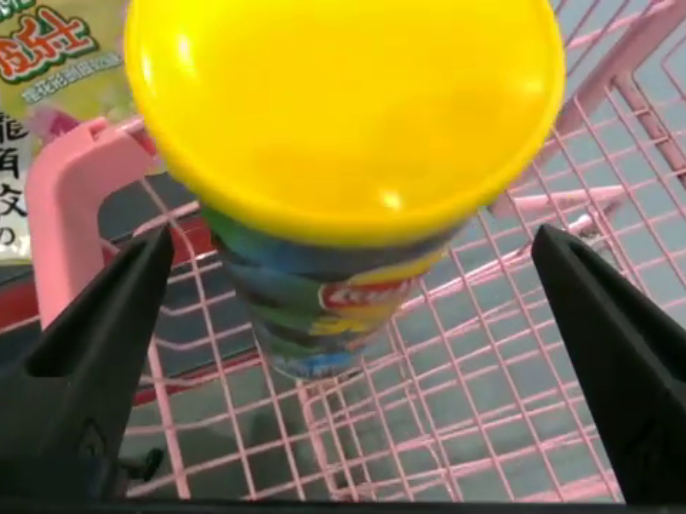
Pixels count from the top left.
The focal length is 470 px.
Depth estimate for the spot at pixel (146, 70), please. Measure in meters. It's roughly 0.063 meters from the lens.
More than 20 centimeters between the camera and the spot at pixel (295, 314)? No
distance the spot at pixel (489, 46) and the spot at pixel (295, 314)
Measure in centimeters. Looks like 7.1 centimeters.
